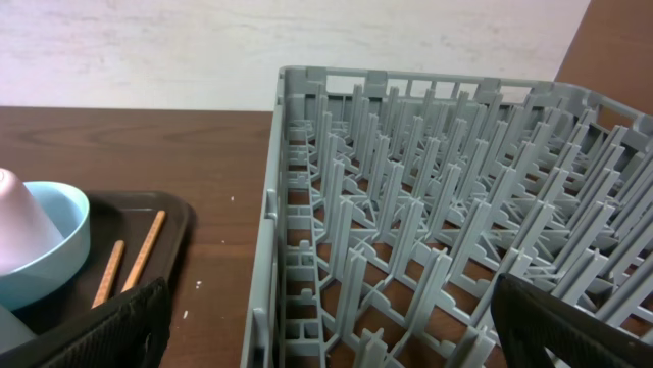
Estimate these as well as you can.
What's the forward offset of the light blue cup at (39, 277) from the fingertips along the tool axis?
Close to 115 mm.
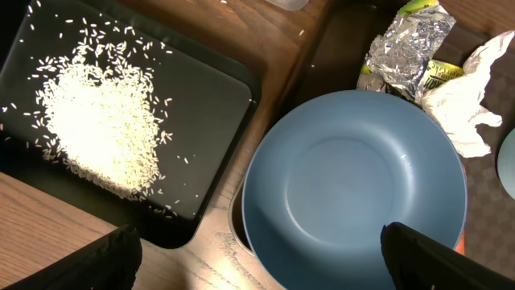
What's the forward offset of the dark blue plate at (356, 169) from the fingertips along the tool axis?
Close to 167 mm.
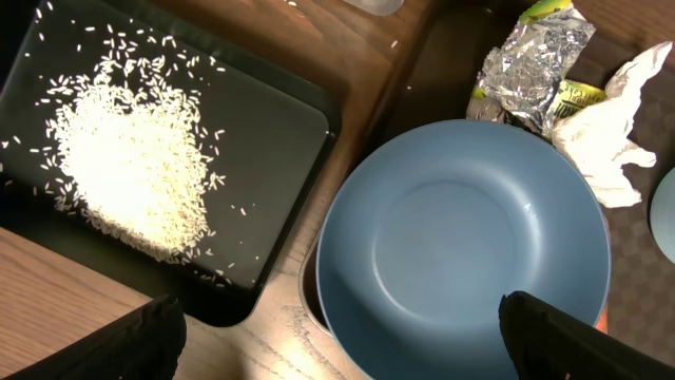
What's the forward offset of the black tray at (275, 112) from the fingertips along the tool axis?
Close to 200 mm.
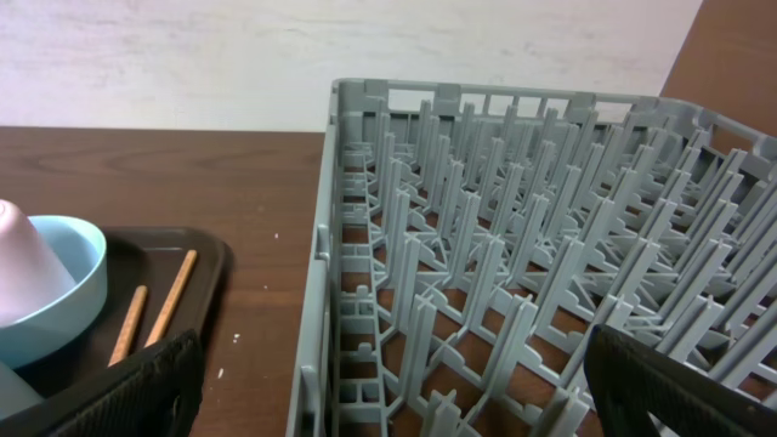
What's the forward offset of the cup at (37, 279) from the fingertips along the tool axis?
Close to 123 mm.
